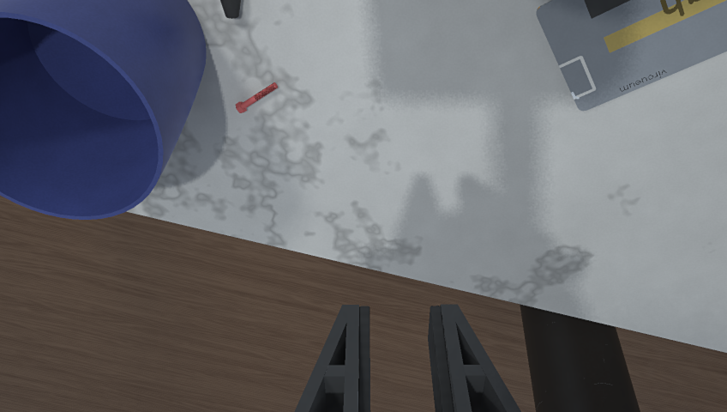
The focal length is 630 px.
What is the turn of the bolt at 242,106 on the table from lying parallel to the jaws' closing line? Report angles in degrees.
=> 35
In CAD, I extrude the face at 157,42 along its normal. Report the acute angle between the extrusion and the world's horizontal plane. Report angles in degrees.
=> 3
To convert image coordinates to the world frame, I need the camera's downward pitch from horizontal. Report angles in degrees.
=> 50
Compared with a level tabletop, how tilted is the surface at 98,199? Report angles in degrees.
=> 89
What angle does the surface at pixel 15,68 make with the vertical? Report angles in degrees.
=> 5
